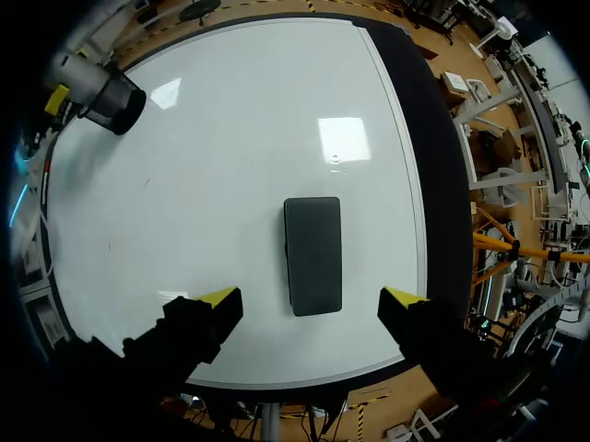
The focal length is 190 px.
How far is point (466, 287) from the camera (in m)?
0.236
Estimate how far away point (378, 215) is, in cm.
21.1
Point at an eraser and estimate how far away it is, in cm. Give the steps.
Position in the image: (313, 241)
Opposite edges: (286, 257), (341, 255)
Size in pixels = √((341 - 286)² + (257 - 255)²) = 55 px
True size ≈ 4.6 cm
Depth = focal length · true size / size in pixels = 190 · 4.6 / 55 = 15.9 cm
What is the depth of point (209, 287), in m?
0.194
